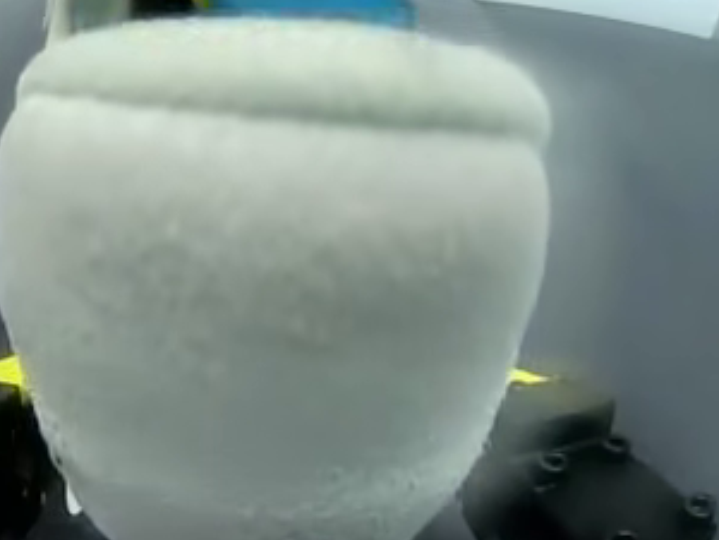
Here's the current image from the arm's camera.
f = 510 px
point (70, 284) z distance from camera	4.4 cm
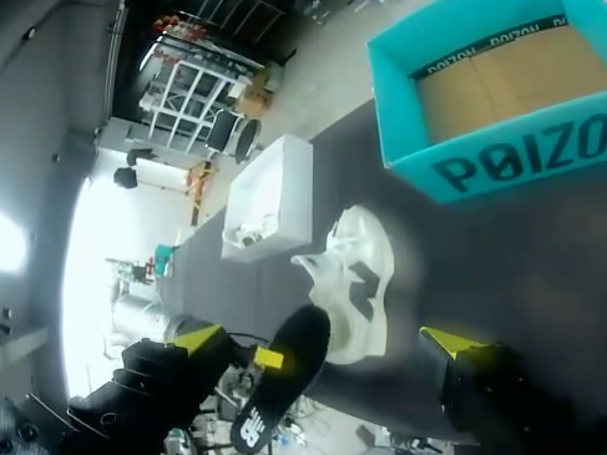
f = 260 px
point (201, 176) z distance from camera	483.4 cm
